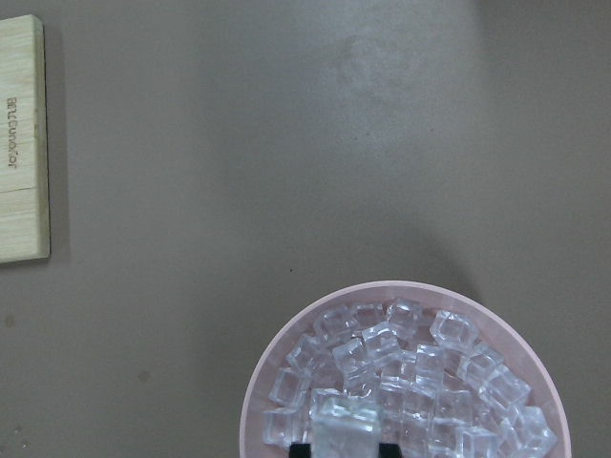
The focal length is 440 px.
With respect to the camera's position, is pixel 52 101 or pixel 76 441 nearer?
pixel 76 441

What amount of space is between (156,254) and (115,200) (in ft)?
0.216

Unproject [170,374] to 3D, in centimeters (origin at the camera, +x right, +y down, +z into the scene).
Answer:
(-12.1, 13.0, 39.1)

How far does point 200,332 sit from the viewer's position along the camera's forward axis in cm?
39.1

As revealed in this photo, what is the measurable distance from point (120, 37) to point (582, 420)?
0.532 metres

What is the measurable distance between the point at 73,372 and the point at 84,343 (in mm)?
27

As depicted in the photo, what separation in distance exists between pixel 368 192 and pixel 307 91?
0.360 feet

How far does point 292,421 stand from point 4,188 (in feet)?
1.115

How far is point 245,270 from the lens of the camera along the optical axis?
393mm

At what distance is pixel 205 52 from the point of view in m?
0.422

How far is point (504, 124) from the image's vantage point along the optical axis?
0.378 metres

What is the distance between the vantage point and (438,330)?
0.312m

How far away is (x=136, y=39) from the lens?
43.3 cm

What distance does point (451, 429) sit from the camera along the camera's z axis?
1.015 ft

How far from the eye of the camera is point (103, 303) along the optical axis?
15.98 inches

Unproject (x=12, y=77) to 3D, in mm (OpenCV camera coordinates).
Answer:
(-285, -146, 426)

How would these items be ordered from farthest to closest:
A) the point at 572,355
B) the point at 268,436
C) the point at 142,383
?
1. the point at 142,383
2. the point at 572,355
3. the point at 268,436

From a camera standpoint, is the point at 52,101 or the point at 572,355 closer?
the point at 572,355

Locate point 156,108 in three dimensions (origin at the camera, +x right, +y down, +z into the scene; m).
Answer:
(-0.144, -0.114, 0.422)

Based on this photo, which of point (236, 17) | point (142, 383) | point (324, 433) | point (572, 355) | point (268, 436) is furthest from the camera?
point (236, 17)

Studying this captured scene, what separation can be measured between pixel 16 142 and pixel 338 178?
307 millimetres

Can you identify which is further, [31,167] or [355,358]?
[31,167]

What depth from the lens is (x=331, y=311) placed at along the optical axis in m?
0.305
